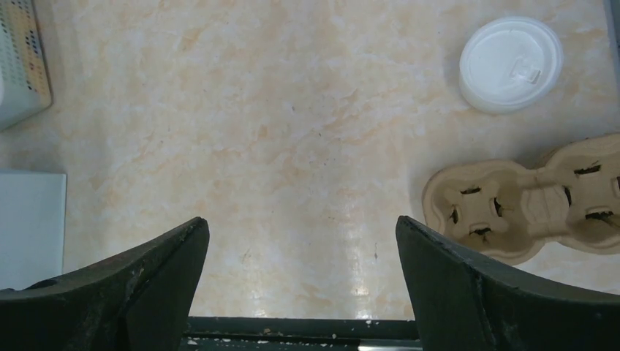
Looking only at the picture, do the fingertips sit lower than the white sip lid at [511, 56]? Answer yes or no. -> yes
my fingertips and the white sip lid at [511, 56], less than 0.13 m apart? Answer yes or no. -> no
